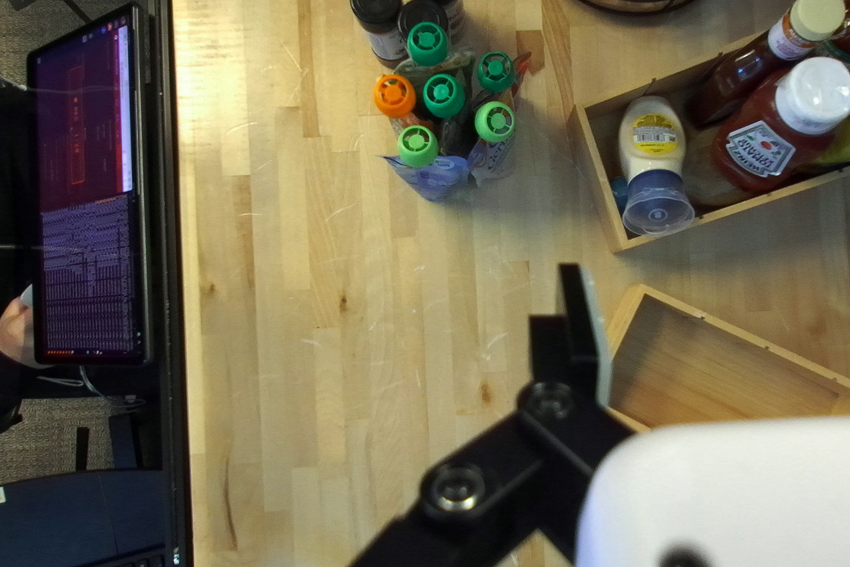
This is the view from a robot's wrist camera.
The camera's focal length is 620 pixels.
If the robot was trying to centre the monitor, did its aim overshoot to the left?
No
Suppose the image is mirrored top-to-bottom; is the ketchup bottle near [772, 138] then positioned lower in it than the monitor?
Yes
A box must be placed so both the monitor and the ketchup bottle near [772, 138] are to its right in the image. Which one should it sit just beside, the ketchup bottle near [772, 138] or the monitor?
The monitor
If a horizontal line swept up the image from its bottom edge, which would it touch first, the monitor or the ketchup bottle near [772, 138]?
The monitor
